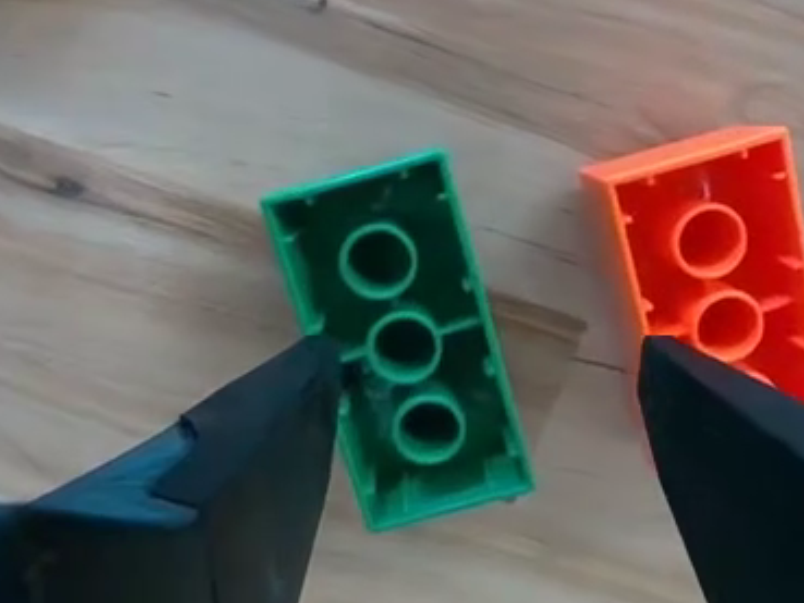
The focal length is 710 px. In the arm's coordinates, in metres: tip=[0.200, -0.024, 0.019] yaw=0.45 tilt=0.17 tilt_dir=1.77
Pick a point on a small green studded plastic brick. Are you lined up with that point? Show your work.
Small green studded plastic brick: at (395, 331)
Where the gripper would land: (489, 336)
Error right in the image ≈ -0.017 m
Error up in the image ≈ 0.000 m
Image right, in the arm's axes = (cos(yaw), sin(yaw)) = (cos(0.45), sin(0.45)) = (0.900, 0.435)
Image up, in the arm's axes = (-sin(yaw), cos(yaw)) = (-0.435, 0.900)
Move = error right × image right + error up × image up = -0.017 × (0.900, 0.435) + 0.000 × (-0.435, 0.900) = (-0.015, -0.007) m
New position = tip + move = (0.200, -0.024) + (-0.015, -0.007) = (0.185, -0.031) m
Distance to move = √((-0.015)² + (-0.007)²) = 0.017 m
Lined up (within 0.02 m)? 0.017 < 0.02, so yes
